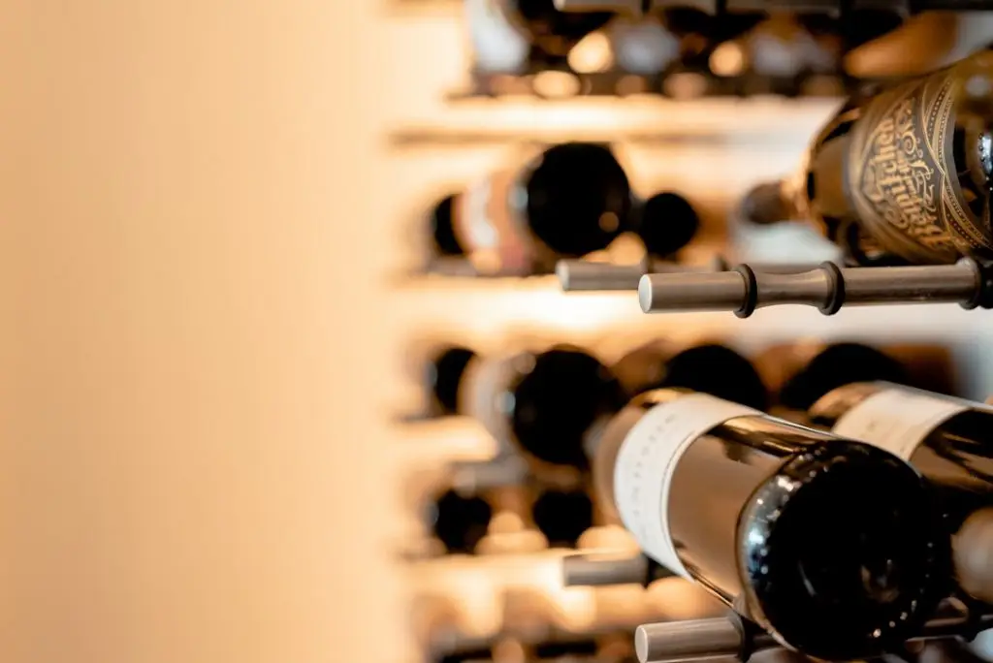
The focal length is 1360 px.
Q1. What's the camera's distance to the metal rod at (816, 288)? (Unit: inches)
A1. roughly 32.1in

